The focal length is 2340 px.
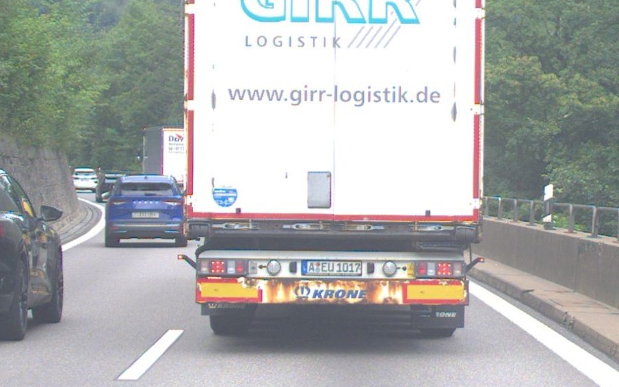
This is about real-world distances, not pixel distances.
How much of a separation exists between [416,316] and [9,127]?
29.0 metres

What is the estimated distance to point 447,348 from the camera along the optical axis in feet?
70.3

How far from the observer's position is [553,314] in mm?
26645

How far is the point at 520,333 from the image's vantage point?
23.5m

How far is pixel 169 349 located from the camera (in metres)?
20.8

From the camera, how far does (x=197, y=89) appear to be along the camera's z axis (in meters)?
19.2

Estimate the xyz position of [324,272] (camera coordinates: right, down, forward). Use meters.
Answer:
(0.13, 0.66, 19.75)

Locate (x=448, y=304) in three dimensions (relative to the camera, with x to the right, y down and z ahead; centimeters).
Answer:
(116, 92, 1955)

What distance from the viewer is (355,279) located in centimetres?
1969

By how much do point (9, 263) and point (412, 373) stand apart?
11.9 ft

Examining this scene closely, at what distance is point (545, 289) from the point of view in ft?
98.8

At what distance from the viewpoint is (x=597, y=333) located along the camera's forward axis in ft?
76.9

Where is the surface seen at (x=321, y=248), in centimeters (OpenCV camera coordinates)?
(12, 54, 2304)

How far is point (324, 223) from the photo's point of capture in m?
19.3
